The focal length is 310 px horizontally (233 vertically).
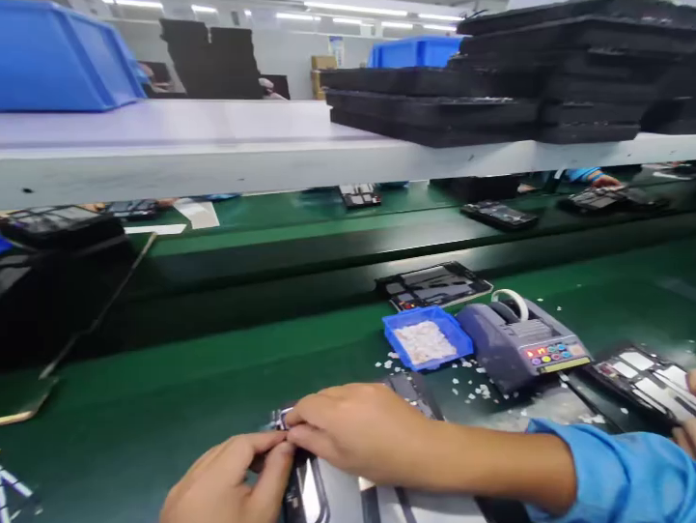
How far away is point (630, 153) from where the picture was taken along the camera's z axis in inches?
16.08

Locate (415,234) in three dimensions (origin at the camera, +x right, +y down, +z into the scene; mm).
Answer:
(222, -114, 972)

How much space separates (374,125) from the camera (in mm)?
373

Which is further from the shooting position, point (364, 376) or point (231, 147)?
point (364, 376)

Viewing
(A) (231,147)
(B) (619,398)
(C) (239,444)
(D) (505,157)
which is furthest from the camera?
(B) (619,398)

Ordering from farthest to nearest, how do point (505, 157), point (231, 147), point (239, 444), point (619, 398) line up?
point (619, 398), point (505, 157), point (231, 147), point (239, 444)

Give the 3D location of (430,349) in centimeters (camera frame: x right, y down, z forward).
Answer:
(16.0, 22.2, 56.2)

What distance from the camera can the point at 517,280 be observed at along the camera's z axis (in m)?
0.76

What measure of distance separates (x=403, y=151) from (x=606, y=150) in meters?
0.31

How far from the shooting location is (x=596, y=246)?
3.081 ft

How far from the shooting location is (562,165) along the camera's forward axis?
1.274 ft

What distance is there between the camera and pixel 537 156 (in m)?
0.37

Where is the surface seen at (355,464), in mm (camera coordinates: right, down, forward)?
(6, 194, 217)

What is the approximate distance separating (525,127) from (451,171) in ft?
0.32

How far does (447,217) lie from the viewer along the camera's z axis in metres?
1.08

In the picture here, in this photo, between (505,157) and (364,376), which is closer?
(505,157)

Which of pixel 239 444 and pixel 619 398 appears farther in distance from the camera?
pixel 619 398

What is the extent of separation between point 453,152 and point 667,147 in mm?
388

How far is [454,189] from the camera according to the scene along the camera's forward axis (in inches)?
53.25

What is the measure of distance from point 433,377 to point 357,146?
0.49 meters

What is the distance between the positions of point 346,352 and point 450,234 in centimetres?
63.1

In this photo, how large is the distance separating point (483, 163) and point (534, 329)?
343 mm

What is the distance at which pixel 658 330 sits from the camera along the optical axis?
59.0 centimetres
